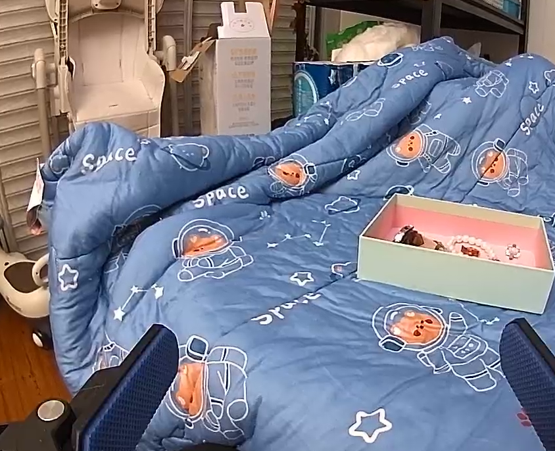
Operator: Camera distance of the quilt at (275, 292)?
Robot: 14.7 in
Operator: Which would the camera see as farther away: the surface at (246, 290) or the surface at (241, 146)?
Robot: the surface at (241, 146)
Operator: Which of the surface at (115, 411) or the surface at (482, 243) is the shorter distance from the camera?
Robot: the surface at (115, 411)
